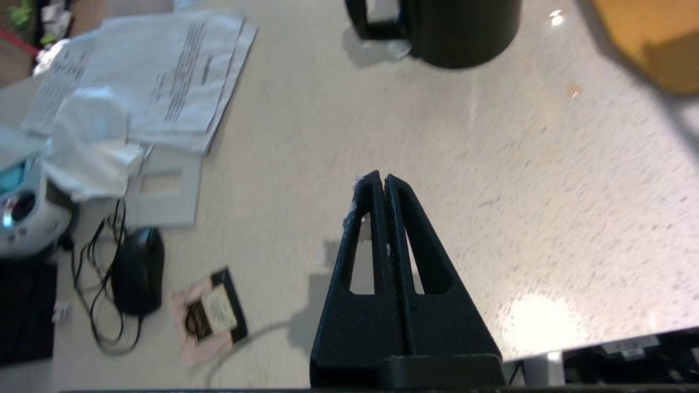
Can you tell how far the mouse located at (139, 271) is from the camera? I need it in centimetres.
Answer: 46.3
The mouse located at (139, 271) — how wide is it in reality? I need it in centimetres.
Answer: 6.8
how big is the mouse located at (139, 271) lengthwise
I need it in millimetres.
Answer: 117
